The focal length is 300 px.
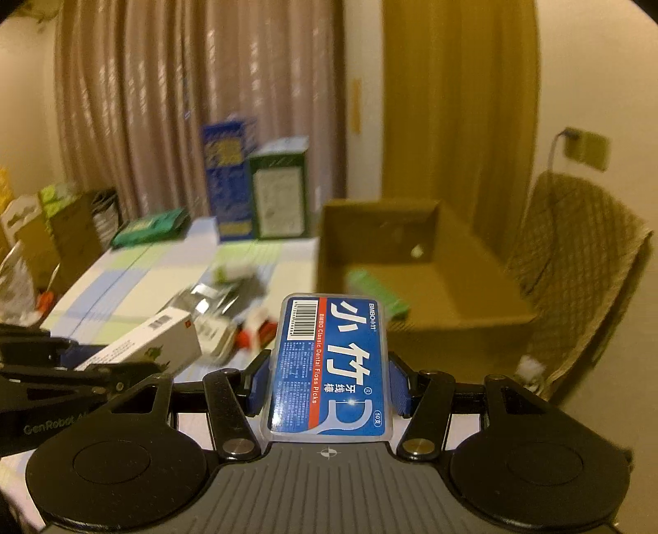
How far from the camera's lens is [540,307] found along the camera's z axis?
691 millimetres

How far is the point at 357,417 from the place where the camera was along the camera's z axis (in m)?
0.090

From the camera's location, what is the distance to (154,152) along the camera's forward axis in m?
1.410

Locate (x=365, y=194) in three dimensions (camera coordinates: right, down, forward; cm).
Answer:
(13.6, -31.5, 105.1)

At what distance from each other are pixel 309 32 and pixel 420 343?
1.579 metres

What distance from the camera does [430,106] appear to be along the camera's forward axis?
0.683 m

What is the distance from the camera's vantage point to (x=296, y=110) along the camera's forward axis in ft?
4.494

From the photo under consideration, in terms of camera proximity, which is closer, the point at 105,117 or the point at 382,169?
the point at 382,169

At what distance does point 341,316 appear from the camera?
122 mm

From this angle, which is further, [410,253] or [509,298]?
[410,253]

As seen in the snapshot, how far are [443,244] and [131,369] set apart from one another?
49.4 cm

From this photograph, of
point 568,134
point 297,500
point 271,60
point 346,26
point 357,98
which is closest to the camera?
point 297,500

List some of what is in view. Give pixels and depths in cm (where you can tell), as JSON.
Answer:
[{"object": "floss box", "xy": [329, 366], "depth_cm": 10.5}, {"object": "cardboard box", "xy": [370, 230], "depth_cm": 54.1}, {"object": "green pack", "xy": [376, 294]}]

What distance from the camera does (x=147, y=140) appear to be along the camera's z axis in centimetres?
136.1

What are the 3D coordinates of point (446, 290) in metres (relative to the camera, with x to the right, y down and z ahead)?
(0.206, 0.011, 0.504)

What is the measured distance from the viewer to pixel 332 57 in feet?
3.978

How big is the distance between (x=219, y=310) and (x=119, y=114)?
160.3 centimetres

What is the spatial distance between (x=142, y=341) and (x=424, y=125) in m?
0.804
